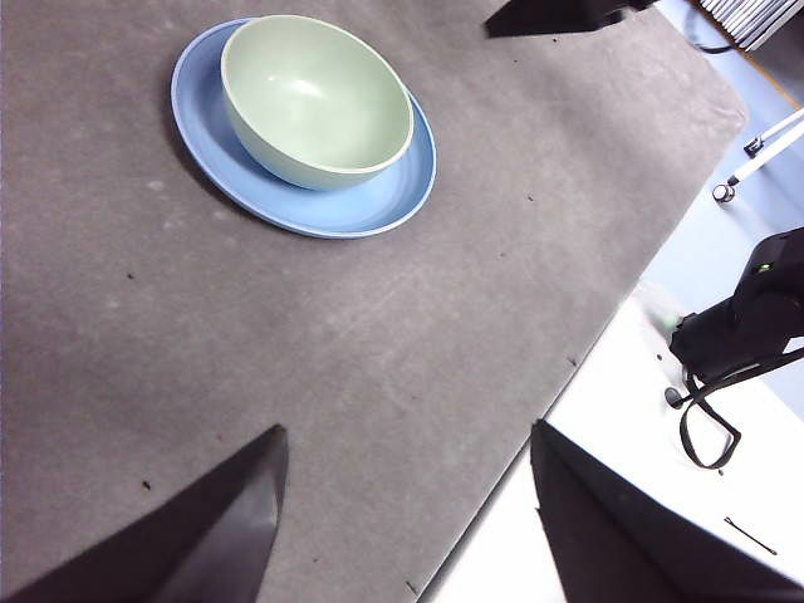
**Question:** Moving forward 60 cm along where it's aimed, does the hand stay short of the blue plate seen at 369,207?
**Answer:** Nope.

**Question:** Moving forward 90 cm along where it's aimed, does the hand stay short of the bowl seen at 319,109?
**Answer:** Nope.

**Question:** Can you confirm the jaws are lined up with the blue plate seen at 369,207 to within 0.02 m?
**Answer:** Nope.

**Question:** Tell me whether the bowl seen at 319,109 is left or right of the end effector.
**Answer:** Left.

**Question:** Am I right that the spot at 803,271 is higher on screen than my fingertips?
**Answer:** Yep.

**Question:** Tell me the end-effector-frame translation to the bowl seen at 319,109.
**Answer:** Left: 7.5 cm / up: 5.5 cm / forward: 38.1 cm.

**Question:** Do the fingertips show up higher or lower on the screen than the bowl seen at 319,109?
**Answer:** Lower.

